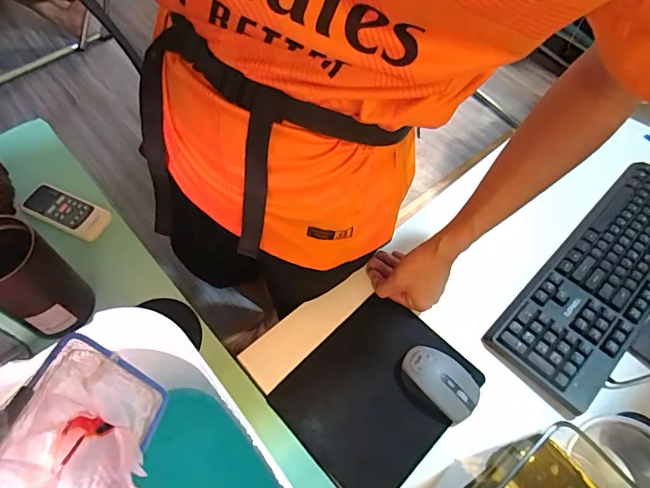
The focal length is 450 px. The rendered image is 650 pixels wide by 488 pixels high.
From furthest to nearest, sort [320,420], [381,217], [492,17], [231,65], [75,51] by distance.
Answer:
[75,51] > [320,420] > [381,217] > [231,65] > [492,17]

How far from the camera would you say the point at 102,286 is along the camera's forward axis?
646 mm

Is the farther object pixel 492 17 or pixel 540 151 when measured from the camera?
pixel 540 151

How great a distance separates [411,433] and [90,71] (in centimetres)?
206.8

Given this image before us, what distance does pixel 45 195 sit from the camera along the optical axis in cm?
67.4

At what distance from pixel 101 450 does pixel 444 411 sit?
398mm

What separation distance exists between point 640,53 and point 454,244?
0.910 feet

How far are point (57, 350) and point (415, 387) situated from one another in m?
0.428

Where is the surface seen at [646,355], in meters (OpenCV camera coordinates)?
(0.412, 0.143, 0.572)

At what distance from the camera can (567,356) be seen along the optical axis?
22.01 inches

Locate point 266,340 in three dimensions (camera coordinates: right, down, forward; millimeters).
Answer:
(-77, 126, 583)

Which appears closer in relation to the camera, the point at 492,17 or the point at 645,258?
the point at 492,17

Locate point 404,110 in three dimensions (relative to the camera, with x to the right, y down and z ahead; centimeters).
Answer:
(6.4, -10.8, 36.2)

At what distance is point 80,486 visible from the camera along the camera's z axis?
0.236 meters

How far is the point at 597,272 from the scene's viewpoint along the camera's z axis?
2.036ft

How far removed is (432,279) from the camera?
56.1cm

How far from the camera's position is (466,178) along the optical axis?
1.703m

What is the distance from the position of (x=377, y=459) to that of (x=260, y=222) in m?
0.305

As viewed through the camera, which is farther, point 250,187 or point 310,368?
point 310,368

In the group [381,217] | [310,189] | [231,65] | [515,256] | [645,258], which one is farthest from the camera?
[515,256]

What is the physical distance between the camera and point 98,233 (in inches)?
25.62

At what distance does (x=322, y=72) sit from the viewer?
0.332 metres

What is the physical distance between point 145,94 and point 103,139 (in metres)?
1.556
